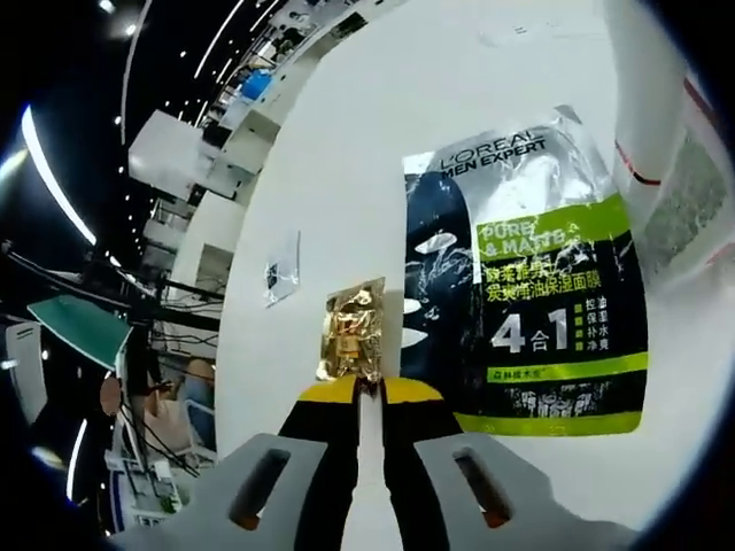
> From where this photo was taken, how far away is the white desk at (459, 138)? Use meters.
I'd say 0.13 m.
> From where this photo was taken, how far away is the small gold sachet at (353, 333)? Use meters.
I'd say 0.15 m.
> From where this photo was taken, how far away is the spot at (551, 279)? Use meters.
I'd say 0.08 m.
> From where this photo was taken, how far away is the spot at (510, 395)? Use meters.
I'd say 0.08 m.
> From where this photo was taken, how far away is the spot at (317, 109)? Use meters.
I'd say 0.34 m.
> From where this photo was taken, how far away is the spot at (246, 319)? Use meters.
I'd say 0.27 m.
